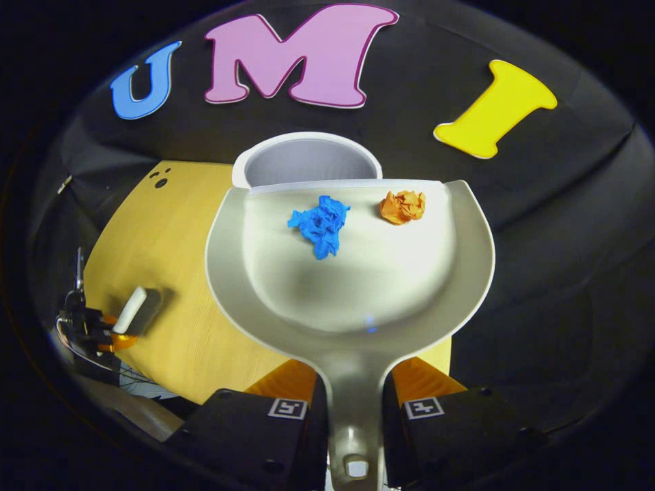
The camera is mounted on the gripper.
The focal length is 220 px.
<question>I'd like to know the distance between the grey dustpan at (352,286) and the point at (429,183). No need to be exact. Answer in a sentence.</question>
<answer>The point at (429,183) lies at a distance from the grey dustpan at (352,286) of about 13 cm.</answer>
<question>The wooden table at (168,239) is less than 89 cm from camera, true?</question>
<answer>yep</answer>
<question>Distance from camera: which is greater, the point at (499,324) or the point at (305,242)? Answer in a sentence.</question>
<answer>Of the point at (499,324) and the point at (305,242), the more remote from the camera is the point at (499,324).</answer>
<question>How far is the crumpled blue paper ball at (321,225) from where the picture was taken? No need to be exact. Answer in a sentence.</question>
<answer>In camera coordinates, the crumpled blue paper ball at (321,225) has a depth of 18 cm.</answer>
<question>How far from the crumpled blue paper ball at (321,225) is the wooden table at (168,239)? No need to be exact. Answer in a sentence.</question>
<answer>The distance from the wooden table at (168,239) to the crumpled blue paper ball at (321,225) is 55 cm.</answer>
